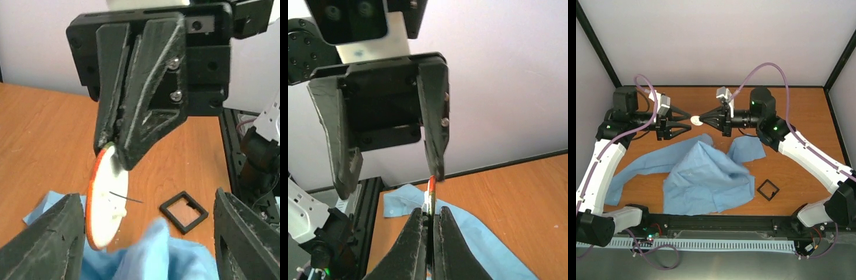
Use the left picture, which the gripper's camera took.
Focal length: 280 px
The left-right offset of the brooch at (105,198) with respect to the end effector is 16mm left.
